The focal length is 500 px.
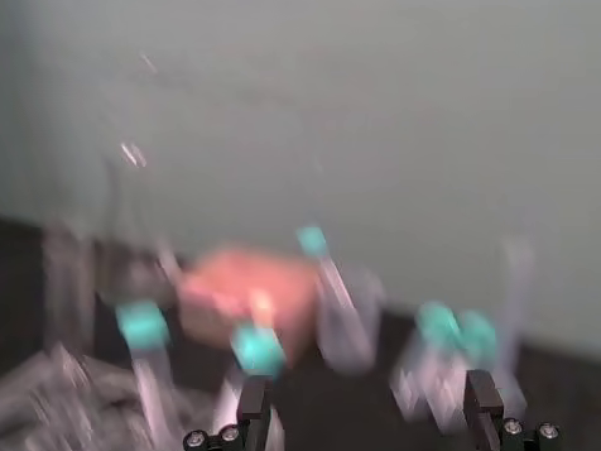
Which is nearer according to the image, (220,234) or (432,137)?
(432,137)

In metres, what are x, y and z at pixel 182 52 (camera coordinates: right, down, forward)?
(-0.196, -0.290, 0.835)

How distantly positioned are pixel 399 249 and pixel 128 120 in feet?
1.81

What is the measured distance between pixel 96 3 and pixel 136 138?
241 millimetres

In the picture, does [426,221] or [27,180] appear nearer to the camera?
[426,221]

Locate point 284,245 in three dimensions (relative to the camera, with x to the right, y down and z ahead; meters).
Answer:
(-0.026, 0.035, 0.877)

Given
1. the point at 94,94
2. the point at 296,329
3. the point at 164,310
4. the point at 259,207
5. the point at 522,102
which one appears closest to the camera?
the point at 296,329

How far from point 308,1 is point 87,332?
0.53 metres

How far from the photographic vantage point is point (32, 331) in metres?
0.49

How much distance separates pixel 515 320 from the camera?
37.4cm

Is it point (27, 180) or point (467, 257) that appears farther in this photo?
point (27, 180)

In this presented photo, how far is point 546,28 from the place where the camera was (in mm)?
597

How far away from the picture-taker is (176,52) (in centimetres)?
84.0

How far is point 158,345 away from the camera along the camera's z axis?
28.0 cm

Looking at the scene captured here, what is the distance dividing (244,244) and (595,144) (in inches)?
23.11

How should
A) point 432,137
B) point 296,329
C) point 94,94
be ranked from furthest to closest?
point 94,94, point 432,137, point 296,329

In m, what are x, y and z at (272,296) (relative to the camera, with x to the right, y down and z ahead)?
(-0.025, 0.063, 0.451)

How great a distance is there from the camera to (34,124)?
3.458ft

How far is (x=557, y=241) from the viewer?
2.235 feet

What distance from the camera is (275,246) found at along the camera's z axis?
886 millimetres

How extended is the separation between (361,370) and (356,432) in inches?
2.90

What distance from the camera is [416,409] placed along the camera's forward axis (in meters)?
0.40

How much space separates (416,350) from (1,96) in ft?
3.37
